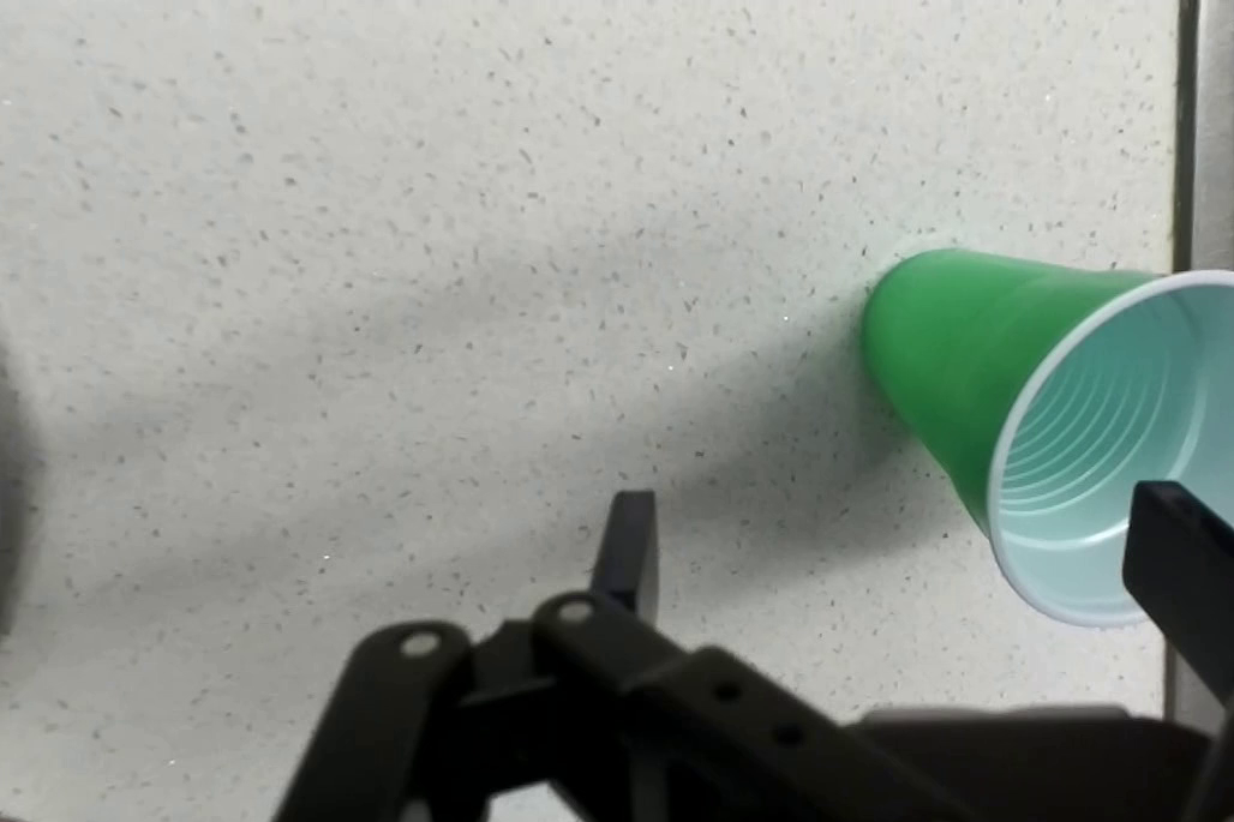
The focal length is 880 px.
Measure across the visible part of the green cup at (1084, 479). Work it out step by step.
Physical size ≈ 8.7 cm
Edge pixels: (1073, 621), (1102, 271)
Apparent size = √((1102 − 1073)² + (621 − 271)²) = 351 px
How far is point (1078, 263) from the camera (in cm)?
31.9
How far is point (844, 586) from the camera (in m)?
0.347
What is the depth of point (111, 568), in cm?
27.3
